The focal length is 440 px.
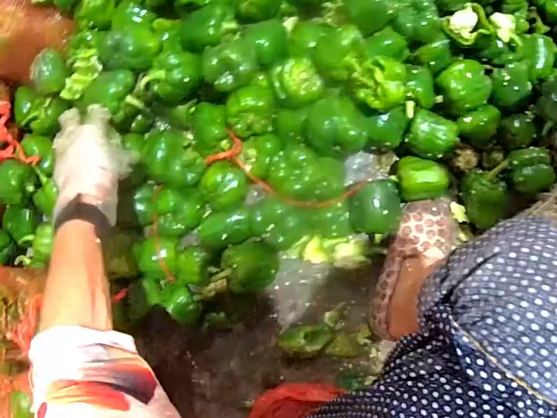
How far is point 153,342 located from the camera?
0.667m

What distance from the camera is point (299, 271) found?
2.114 ft

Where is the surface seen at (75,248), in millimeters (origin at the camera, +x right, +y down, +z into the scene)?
(-190, 32, 379)

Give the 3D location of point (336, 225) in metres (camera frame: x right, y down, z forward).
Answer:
(0.084, 0.023, 0.631)

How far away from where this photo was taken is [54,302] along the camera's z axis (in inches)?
13.41

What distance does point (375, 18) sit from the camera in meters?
0.525

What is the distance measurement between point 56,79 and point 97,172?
0.784 ft

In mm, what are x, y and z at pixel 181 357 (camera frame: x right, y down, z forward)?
(-164, 238, 681)

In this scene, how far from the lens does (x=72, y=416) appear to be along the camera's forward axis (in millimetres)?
237

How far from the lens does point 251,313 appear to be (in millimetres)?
665

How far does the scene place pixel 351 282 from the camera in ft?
2.086

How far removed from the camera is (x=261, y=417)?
0.649 meters

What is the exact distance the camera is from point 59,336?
0.991ft
